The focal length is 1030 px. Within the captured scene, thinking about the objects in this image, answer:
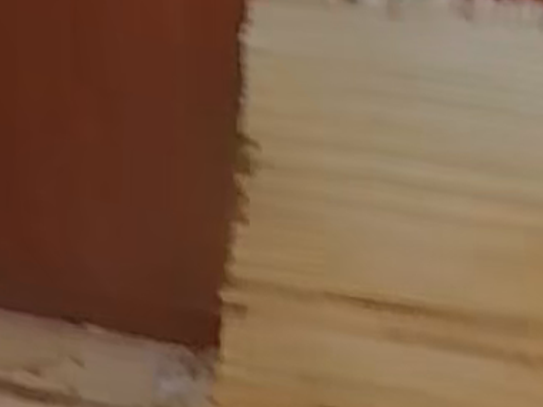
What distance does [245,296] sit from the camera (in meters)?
0.783

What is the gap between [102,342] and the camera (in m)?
1.037

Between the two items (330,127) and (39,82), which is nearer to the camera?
(330,127)

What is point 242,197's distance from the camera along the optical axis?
75.7 cm

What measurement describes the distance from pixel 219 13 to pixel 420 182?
0.180 m

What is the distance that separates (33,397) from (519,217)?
54.4cm

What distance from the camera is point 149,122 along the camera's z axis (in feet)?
2.661

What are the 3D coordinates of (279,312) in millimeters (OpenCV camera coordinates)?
(7, 82, 780)

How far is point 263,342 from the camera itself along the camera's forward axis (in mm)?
791

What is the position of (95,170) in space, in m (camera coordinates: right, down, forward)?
(-0.143, -0.026, 0.869)

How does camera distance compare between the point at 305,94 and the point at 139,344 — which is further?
the point at 139,344

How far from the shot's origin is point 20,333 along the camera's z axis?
105.3 cm

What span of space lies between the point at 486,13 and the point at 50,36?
0.338 m

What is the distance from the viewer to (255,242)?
30.25 inches

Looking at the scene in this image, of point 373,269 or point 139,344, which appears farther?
point 139,344

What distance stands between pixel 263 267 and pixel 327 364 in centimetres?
8.9

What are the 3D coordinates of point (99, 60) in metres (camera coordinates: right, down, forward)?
(-0.128, -0.108, 0.802)

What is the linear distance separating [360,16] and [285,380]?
28.4cm

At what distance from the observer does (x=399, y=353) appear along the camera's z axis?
0.760 metres

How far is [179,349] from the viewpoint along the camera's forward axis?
102.1 centimetres

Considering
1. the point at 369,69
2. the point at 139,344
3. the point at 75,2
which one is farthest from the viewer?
the point at 139,344

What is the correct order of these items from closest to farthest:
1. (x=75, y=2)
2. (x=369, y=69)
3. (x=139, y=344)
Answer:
(x=369, y=69), (x=75, y=2), (x=139, y=344)

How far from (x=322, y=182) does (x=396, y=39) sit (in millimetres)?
115
